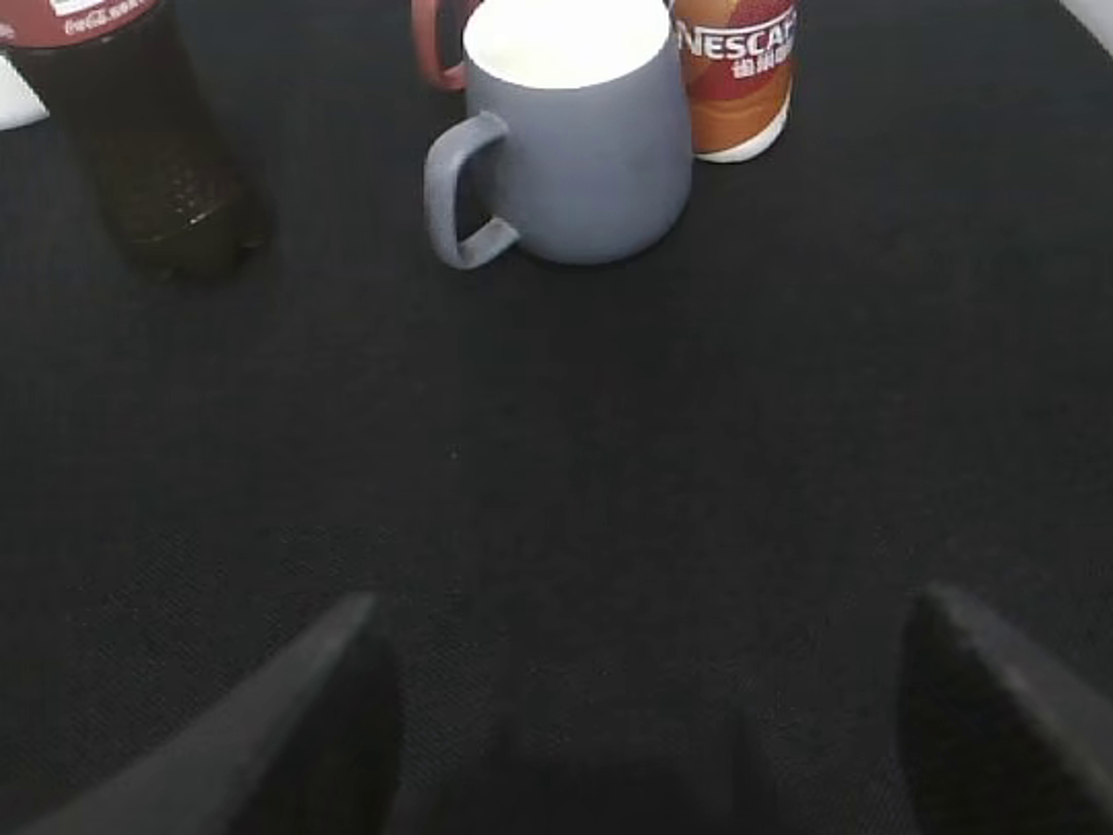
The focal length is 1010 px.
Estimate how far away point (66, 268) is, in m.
0.342
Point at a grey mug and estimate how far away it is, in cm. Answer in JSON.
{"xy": [566, 134], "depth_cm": 29.2}
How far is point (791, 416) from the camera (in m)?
0.287
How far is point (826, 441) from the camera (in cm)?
28.1
